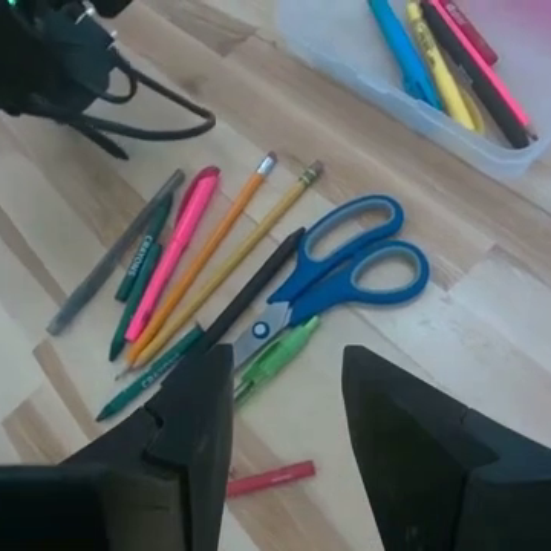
Input: How far sideways must you move the gripper to be aligned with the blue pen at (x=418, y=84), in mm?
Output: 110 millimeters right
Input: What distance lies between the green pen at (x=286, y=346) and the tips of the gripper, in mm?
Output: 191 millimeters
Input: Based on the wrist camera, what up or down move of the end effector aligns it with the red pen at (x=279, y=476), in mm?
Output: 143 millimeters down
Input: Going by the picture from the wrist, should the gripper shift up or shift down to point at the blue pen at (x=418, y=84)?
Output: up
Input: Quick check: fingertips to the blue pen at (x=418, y=84), along the approach axis, how far, in mm?
Output: 267 millimeters
Input: Work out how far the red pen at (x=279, y=476) is from the camera's viewpoint. Answer in mm.
Output: 273 millimeters
